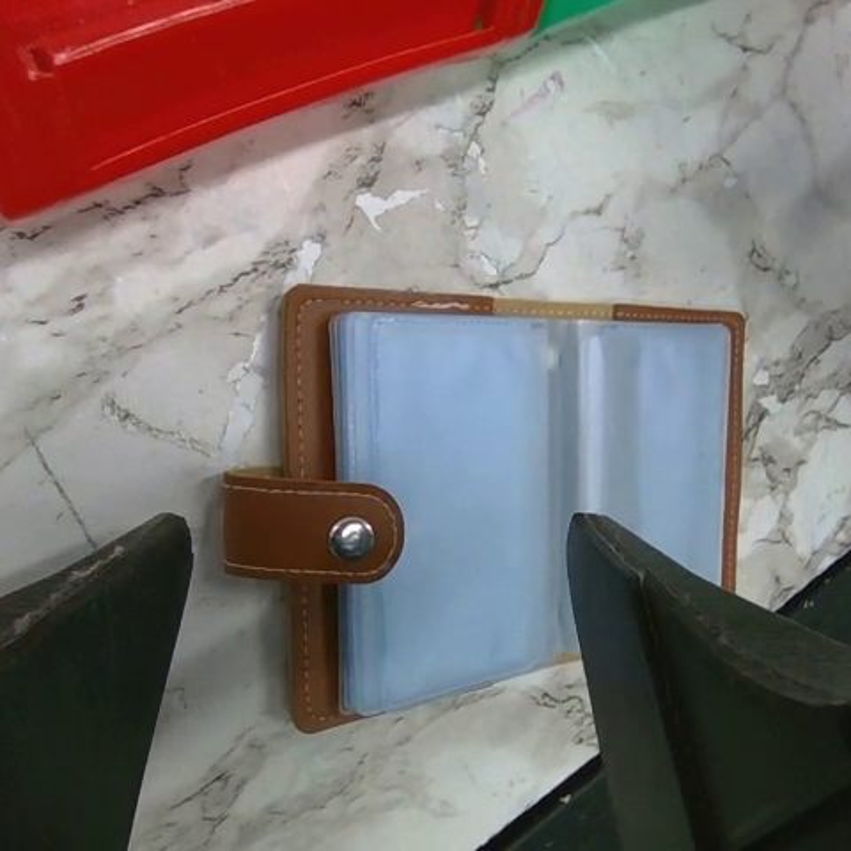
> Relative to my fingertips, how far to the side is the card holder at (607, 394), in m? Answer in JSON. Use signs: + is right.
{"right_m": 0.061}
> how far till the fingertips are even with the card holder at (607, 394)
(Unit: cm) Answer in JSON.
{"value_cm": 6.5}
